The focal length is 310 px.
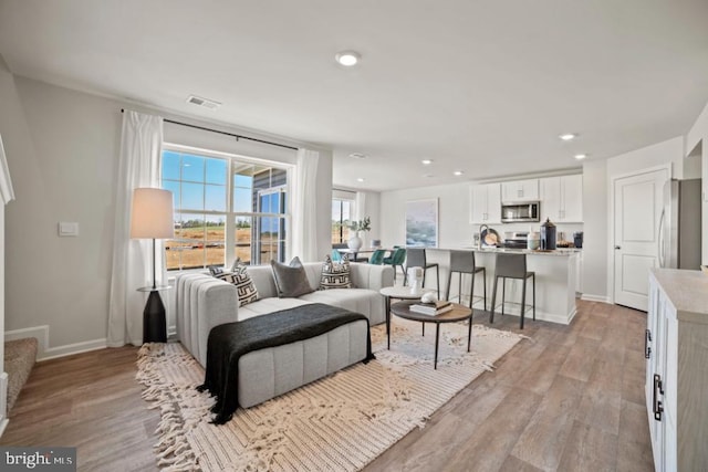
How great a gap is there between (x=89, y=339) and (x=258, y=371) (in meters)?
2.05

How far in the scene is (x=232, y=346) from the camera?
199cm

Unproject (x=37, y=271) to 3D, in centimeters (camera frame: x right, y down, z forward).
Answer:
(-270, 30, 265)

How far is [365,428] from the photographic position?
179 cm

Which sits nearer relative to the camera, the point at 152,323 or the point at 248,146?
the point at 152,323

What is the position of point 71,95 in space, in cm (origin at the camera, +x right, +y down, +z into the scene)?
(-253, -126, 279)

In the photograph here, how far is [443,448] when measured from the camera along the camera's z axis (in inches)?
64.8

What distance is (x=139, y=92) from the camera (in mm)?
2838

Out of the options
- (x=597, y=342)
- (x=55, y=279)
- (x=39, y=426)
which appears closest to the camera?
(x=39, y=426)

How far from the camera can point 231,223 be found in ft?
12.7

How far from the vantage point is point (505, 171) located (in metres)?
6.29

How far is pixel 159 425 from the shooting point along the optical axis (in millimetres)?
1803

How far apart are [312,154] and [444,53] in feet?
8.31

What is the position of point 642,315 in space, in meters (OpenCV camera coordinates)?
(3.96, 1.09, 4.28)

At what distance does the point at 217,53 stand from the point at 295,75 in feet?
1.92

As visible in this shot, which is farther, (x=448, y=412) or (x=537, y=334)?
(x=537, y=334)

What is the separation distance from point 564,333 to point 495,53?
308 centimetres

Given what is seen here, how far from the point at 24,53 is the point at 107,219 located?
1.36 m

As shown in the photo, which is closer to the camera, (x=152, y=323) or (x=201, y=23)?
(x=201, y=23)

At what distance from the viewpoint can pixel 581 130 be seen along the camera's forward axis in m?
3.75

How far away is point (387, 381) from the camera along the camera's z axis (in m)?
2.32

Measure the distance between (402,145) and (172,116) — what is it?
2903mm

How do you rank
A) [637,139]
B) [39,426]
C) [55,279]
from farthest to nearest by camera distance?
[637,139]
[55,279]
[39,426]
